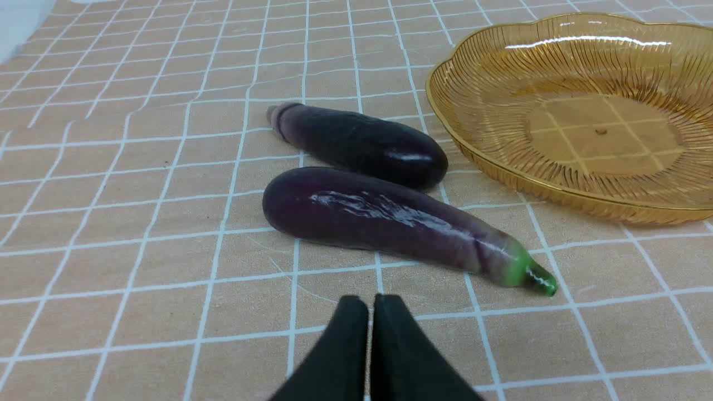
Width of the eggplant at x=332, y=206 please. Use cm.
Around 3.7 centimetres
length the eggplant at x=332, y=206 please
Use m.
Around 0.151 metres
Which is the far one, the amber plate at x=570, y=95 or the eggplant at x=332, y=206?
The amber plate
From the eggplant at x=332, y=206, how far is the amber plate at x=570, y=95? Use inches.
Around 9.8 inches
